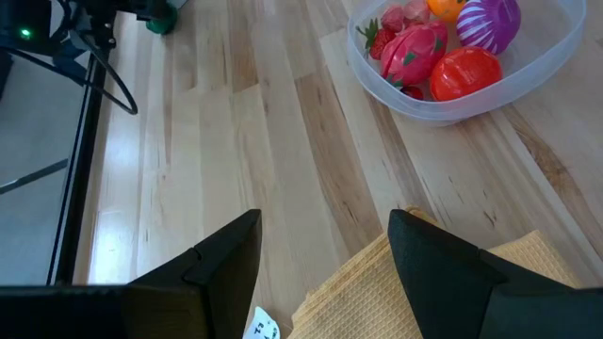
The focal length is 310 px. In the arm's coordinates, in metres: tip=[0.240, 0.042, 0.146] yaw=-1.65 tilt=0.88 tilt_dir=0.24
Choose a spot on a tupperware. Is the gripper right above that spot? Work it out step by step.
Tupperware: pixel (556, 56)
Going straight down, the gripper lands at: (381, 275)
Error right in the image ≈ 0.152 m
Error up in the image ≈ 0.156 m
Image right, in the arm's axes = (cos(yaw), sin(yaw)) = (cos(-1.65), sin(-1.65)) = (-0.079, -0.997)
Image up, in the arm's axes = (-sin(yaw), cos(yaw)) = (0.997, -0.079)
Move = error right × image right + error up × image up = 0.152 × (-0.079, -0.997) + 0.156 × (0.997, -0.079) = (0.144, -0.164) m
Goal = tip + move = (0.240, 0.042) + (0.144, -0.164) = (0.384, -0.122) m
Distance to move = √(0.144² + (-0.164)²) = 0.218 m
Lined up (within 0.02 m)? 0.218 ≥ 0.02, so no
